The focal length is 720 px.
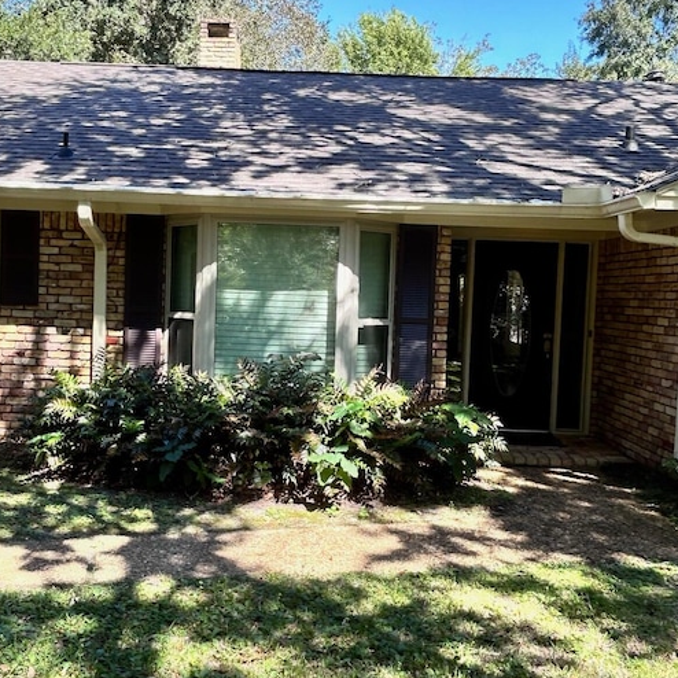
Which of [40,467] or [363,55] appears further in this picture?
[363,55]

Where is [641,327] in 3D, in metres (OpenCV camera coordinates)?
(2.80, -0.11, 6.88)

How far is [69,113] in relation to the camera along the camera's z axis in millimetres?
7548

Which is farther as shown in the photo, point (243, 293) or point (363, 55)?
point (363, 55)

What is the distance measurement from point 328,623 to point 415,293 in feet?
12.1

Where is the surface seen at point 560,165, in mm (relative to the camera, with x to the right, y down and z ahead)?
(2009, -1580, 6675)

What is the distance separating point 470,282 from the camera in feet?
26.6

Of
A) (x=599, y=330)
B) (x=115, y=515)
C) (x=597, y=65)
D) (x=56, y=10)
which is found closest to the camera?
(x=115, y=515)

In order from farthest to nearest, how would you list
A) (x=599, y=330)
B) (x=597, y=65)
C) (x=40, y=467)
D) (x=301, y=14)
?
(x=597, y=65) > (x=301, y=14) > (x=599, y=330) > (x=40, y=467)

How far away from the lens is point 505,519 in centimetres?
517

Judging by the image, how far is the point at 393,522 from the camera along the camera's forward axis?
5.02m

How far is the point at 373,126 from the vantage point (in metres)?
7.52

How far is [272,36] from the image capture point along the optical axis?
27948 mm

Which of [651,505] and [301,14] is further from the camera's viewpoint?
[301,14]

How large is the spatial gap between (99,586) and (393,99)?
677 centimetres

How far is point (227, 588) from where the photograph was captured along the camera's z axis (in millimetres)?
3752

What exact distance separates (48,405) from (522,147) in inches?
195

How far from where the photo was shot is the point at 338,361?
6191mm

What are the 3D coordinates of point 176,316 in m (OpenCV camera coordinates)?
(-1.48, -0.21, 6.50)

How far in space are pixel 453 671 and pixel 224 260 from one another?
3.99 metres

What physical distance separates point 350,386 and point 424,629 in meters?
2.69

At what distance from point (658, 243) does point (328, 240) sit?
2.62 meters

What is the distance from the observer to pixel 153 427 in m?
5.40
